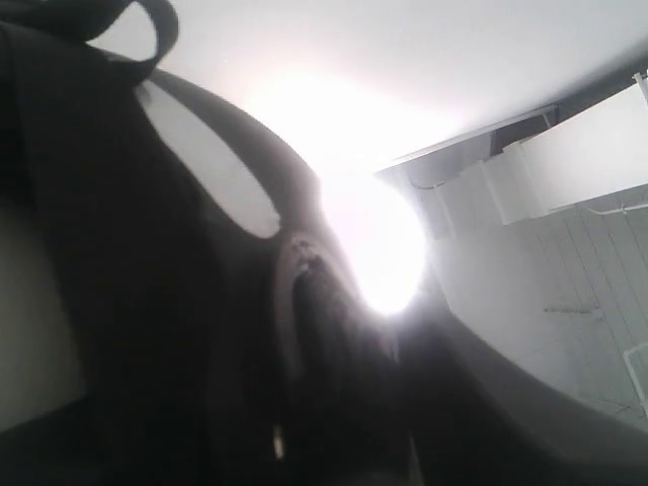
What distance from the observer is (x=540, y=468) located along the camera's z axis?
0.170ft

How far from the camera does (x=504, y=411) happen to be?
6.8 cm

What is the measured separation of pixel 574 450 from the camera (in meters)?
0.06

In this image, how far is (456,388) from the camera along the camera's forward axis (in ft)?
0.25

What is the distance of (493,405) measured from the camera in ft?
0.23

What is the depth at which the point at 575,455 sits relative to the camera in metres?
0.06

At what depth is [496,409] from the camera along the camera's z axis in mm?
69

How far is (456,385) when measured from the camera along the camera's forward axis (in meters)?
0.08

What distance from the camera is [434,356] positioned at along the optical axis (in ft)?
0.28
